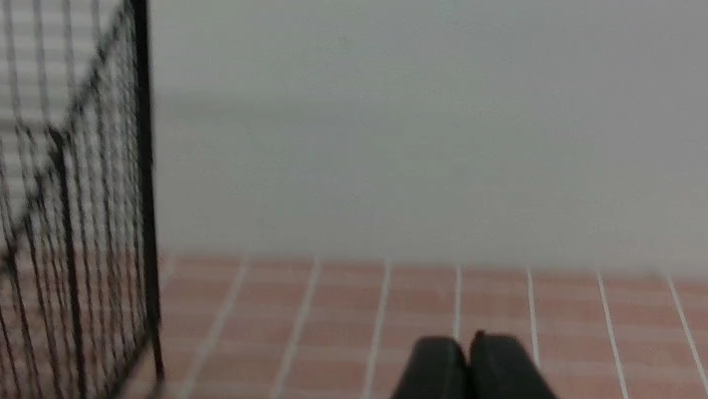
Input: Report the depth value at pixel x=276, y=128.
Output: 23.2 inches
Input: how far between pixel x=276, y=128 and pixel x=228, y=36
Output: 2.6 inches
Input: How far away does pixel x=228, y=36 sit from the point where this was shot?
Output: 22.1 inches
Input: How far from pixel x=321, y=197 is pixel x=516, y=363?
Output: 20.0 inches
Input: Along the viewing direction, how far away is pixel x=321, y=197?
Output: 24.1 inches
Input: I'm trying to figure out how much farther back pixel x=478, y=198 is than pixel x=145, y=71. Any idea?
Output: 7.1 inches
Input: Check if pixel x=421, y=299 is closer to camera than pixel x=516, y=363. (yes/no)
Output: No
Input: Pixel x=145, y=71 is how far from pixel x=421, y=299?
Output: 9.7 inches
